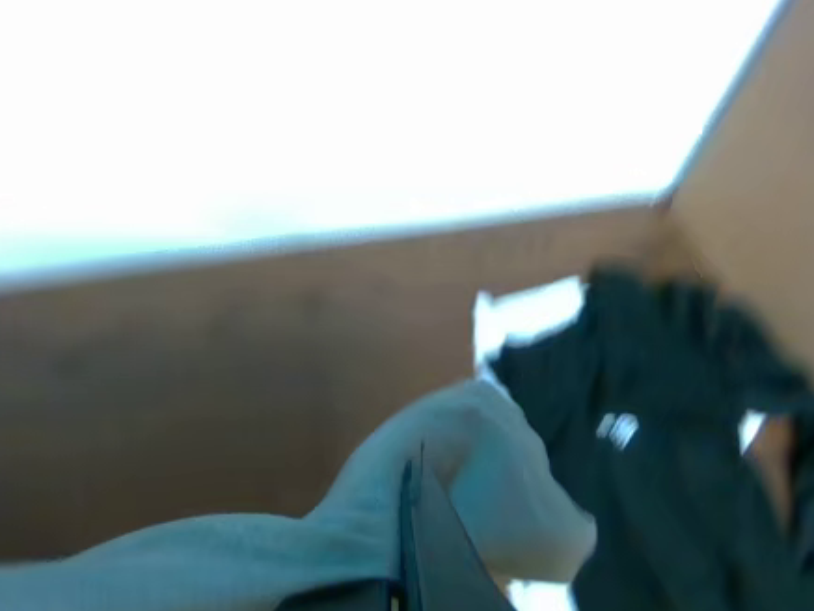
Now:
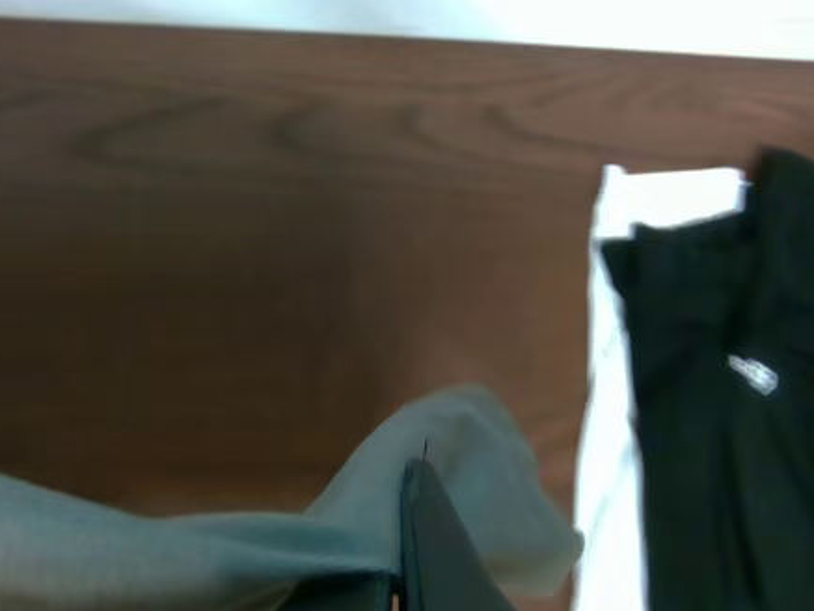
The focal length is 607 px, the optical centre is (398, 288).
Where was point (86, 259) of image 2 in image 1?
[73, 445]
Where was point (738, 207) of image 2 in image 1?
[582, 305]
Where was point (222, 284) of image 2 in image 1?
[186, 444]
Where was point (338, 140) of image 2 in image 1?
[266, 320]
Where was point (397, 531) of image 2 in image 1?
on the gripper
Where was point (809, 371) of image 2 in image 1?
[661, 418]
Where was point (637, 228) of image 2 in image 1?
[508, 334]
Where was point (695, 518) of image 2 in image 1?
[602, 555]
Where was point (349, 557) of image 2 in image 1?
on the gripper
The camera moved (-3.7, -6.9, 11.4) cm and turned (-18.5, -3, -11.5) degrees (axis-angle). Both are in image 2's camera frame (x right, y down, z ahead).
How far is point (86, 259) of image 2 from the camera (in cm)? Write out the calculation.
Same point in image 1: (73, 445)
Lens distortion: small
Corrected for the turn = (73, 445) rotated by (18.5, 3, 11.5) degrees = (112, 184)
Parallax in y = 184 − 259 = -75 px
Pixels from centre = 184 − 288 = -104 px
Depth = (focal length × move down − pixels from centre × move ahead) / parallax = (607 × (-6.9) − (-104) × 11.4) / (-75) = (-4188.3 − (-1185.6)) / (-75) = -3002.7 / (-75) = 40.0 cm
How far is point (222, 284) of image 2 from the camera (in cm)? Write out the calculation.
Same point in image 1: (186, 444)
Lens distortion: small
Corrected for the turn = (186, 444) rotated by (18.5, 3, 11.5) degrees = (218, 205)
Parallax in y = 205 − 284 = -79 px
Pixels from centre = 205 − 288 = -83 px
Depth = (focal length × move down − pixels from centre × move ahead) / parallax = (607 × (-6.9) − (-83) × 11.4) / (-79) = (-4188.3 − (-946.2)) / (-79) = -3242.1 / (-79) = 41.0 cm
